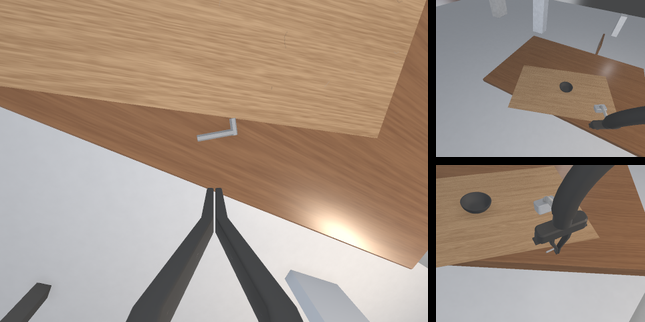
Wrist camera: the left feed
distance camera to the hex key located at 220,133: 12.9 cm
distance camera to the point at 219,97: 12.7 cm
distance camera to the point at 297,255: 104.5 cm
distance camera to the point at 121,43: 11.1 cm
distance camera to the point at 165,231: 88.6 cm
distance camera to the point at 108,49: 11.1 cm
